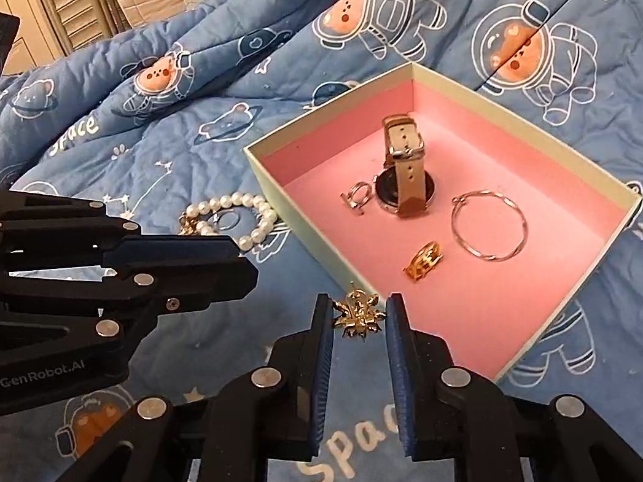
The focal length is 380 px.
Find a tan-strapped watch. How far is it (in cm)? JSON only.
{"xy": [404, 142], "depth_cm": 21.2}
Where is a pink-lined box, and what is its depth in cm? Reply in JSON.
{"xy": [489, 310], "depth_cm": 19.7}
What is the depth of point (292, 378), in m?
0.082
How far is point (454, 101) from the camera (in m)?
0.268
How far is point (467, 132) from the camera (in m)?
0.277
